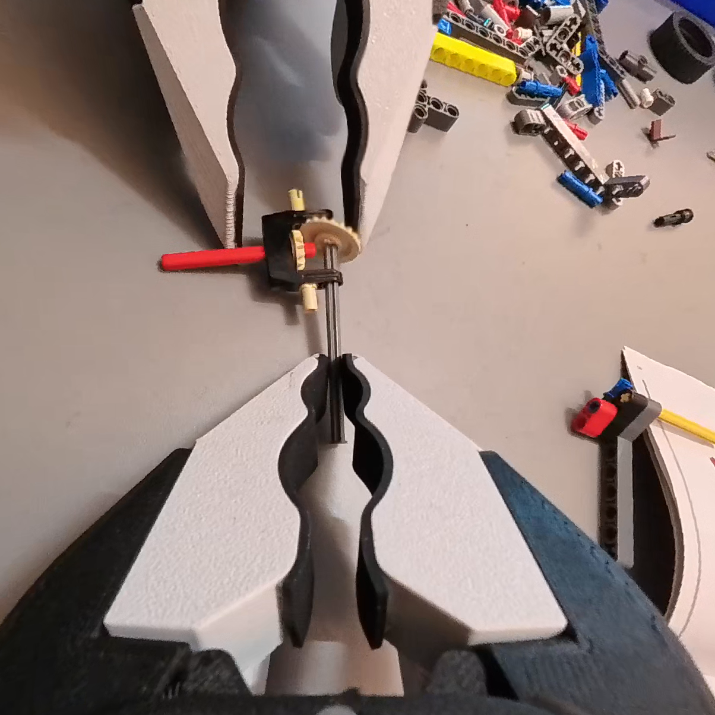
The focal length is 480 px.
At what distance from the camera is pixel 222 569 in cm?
6.7

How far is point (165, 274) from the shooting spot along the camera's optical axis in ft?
0.487

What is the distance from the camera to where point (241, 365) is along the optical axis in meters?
0.148

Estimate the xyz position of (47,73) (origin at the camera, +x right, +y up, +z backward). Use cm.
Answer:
(-9.9, 8.9, -15.7)

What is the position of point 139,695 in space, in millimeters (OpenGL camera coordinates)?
(-26, -40, -51)

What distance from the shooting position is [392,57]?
0.462 feet

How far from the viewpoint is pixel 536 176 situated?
0.243 metres

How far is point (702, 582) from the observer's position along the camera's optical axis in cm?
16.4

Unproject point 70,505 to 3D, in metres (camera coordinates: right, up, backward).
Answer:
(-0.073, -0.038, -0.115)

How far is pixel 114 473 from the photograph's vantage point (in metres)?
0.122

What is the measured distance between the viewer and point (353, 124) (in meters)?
0.151

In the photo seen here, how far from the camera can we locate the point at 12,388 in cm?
12.0
